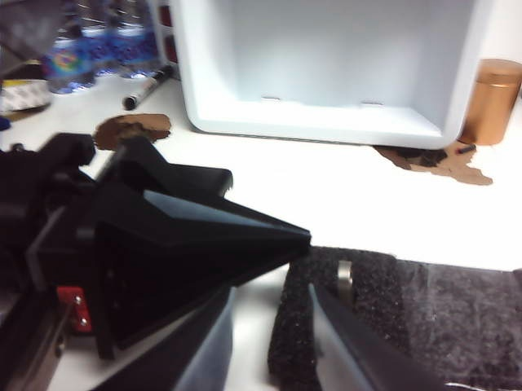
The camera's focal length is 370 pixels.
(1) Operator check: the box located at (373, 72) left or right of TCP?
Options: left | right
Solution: right
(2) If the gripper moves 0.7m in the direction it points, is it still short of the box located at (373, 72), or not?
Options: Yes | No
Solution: No
